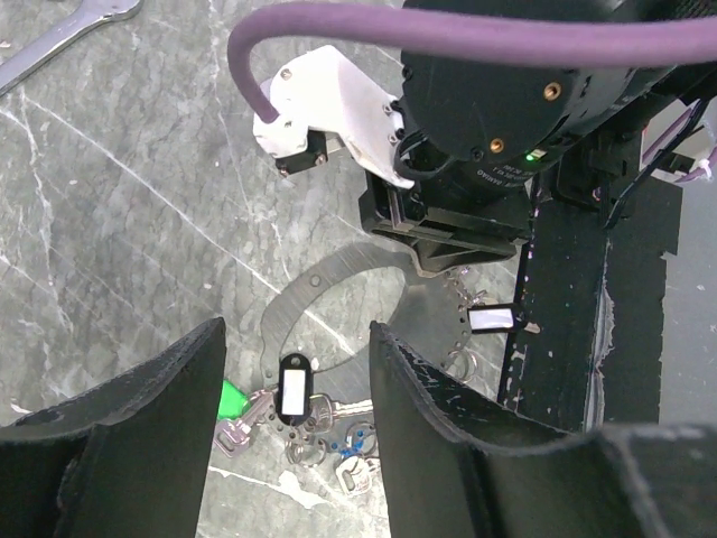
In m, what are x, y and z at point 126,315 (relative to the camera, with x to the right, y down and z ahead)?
(-0.162, 0.032, 0.324)

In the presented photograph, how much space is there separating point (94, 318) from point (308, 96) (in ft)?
0.724

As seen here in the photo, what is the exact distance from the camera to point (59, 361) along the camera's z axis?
0.307 metres

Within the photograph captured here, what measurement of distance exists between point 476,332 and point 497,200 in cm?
14.0

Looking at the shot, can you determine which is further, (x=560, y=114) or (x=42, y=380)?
(x=42, y=380)

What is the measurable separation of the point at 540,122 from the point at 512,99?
0.035 feet

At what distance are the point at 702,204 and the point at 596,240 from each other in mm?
112

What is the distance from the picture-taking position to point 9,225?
32.7 cm

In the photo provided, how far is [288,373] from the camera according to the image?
0.331 meters

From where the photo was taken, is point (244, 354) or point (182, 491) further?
point (244, 354)

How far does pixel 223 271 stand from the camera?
0.346 metres

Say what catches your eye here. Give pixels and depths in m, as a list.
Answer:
- keys [291,409]: 0.324 m

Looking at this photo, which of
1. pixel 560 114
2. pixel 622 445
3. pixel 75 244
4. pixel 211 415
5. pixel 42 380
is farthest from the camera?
pixel 75 244

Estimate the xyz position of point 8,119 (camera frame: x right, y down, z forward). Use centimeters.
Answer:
(-27.1, -11.6, 35.0)

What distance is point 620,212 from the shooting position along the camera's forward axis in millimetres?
410

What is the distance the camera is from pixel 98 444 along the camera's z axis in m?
0.058

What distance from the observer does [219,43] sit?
1.327 ft

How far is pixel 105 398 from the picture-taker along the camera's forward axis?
0.271 feet
